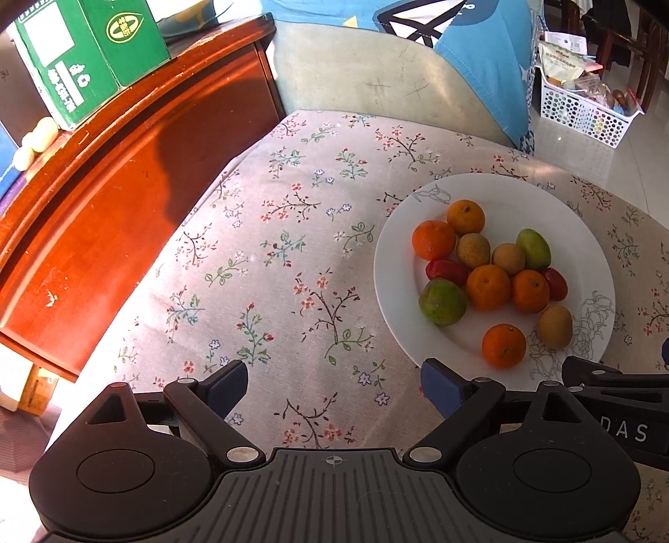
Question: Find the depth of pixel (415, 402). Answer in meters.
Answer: 0.189 m

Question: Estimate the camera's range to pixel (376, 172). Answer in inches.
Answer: 11.7 in

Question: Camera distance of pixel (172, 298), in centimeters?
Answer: 26.7 cm

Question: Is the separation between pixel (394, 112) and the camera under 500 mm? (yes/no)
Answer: yes

